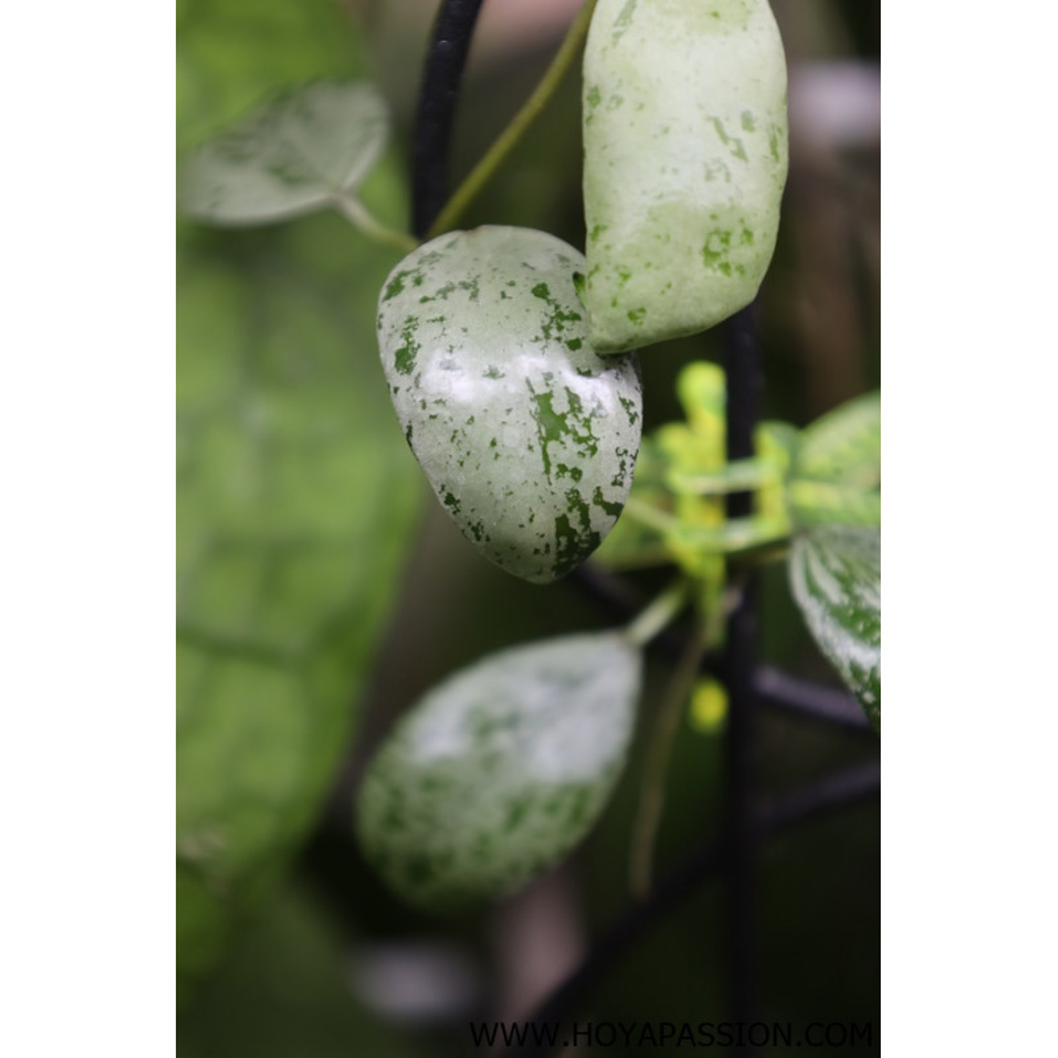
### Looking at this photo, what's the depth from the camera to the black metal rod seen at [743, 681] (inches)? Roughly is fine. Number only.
11

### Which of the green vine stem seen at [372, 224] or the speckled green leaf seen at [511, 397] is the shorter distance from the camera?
speckled green leaf

